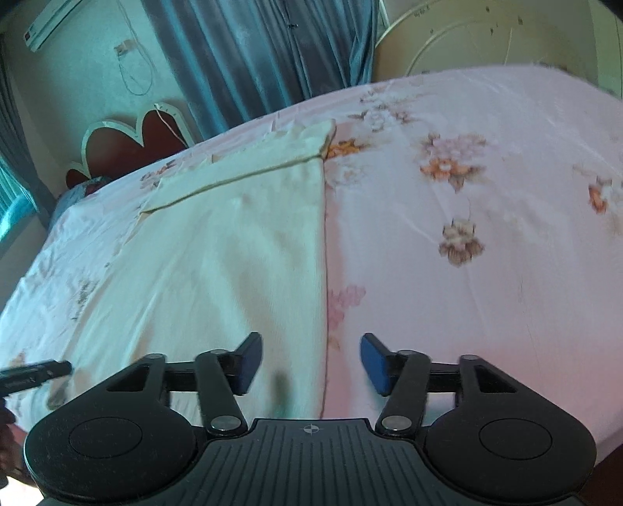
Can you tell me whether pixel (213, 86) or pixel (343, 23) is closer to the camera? Pixel (343, 23).
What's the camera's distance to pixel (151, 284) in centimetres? Around 35.1 cm.
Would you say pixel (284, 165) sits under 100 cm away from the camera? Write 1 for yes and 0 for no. 1
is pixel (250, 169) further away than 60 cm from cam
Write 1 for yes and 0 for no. 0
